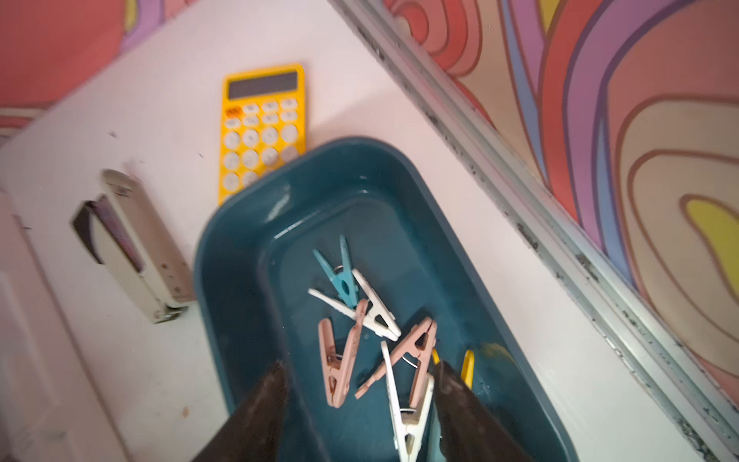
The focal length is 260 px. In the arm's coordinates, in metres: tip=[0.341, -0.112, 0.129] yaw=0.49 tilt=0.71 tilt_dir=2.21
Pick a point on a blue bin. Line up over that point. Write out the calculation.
Blue bin: at (352, 189)
Going straight down, the gripper lands at: (377, 335)
Gap right in the picture ~ -0.020 m
Gap up in the picture ~ 0.114 m
Picture right, in the arm's axes = (cos(yaw), sin(yaw)) = (cos(0.49), sin(0.49)) = (0.882, 0.471)
Picture up, in the arm's axes = (-sin(yaw), cos(yaw)) = (-0.471, 0.882)
Move = gap right * picture right + gap up * picture up = -0.020 * (0.882, 0.471) + 0.114 * (-0.471, 0.882) = (-0.071, 0.091) m
New position = tip + move = (0.341, -0.112) + (-0.071, 0.091) = (0.270, -0.021) m
Distance to move = sqrt((-0.071)**2 + 0.091**2) = 0.115 m
Lined up to begin with (within 0.02 m)? 0.115 >= 0.02, so no
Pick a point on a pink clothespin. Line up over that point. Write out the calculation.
Pink clothespin: at (337, 368)
Going straight down, the gripper lands at: (377, 335)
Gap right in the picture ~ -0.030 m
Gap up in the picture ~ -0.022 m
Picture right, in the arm's axes = (cos(yaw), sin(yaw)) = (cos(0.49), sin(0.49)) = (0.882, 0.471)
Picture up, in the arm's axes = (-sin(yaw), cos(yaw)) = (-0.471, 0.882)
Move = gap right * picture right + gap up * picture up = -0.030 * (0.882, 0.471) + (-0.022) * (-0.471, 0.882) = (-0.016, -0.034) m
New position = tip + move = (0.341, -0.112) + (-0.016, -0.034) = (0.325, -0.146) m
Distance to move = sqrt((-0.016)**2 + (-0.034)**2) = 0.038 m
Lined up to begin with (within 0.02 m)? 0.038 >= 0.02, so no
